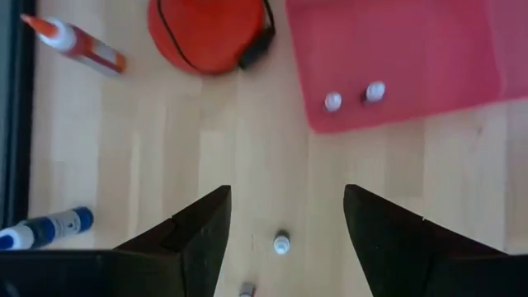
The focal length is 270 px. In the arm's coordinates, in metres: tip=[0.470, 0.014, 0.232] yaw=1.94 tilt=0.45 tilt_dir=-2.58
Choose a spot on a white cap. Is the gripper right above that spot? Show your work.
White cap: at (19, 232)
Going straight down, the gripper lands at: (292, 183)
Error right in the image ≈ -0.276 m
Error up in the image ≈ -0.046 m
Image right, in the arm's axes = (cos(yaw), sin(yaw)) = (cos(1.94), sin(1.94)) = (-0.361, 0.933)
Image up, in the arm's axes = (-sin(yaw), cos(yaw)) = (-0.933, -0.361)
Move = error right × image right + error up × image up = -0.276 × (-0.361, 0.933) + (-0.046) × (-0.933, -0.361) = (0.143, -0.241) m
Target = tip + move = (0.470, 0.014) + (0.143, -0.241) = (0.613, -0.227) m
Distance to move = √(0.143² + (-0.241)²) = 0.280 m
Lined up (within 0.02 m)? 0.280 ≥ 0.02, so no
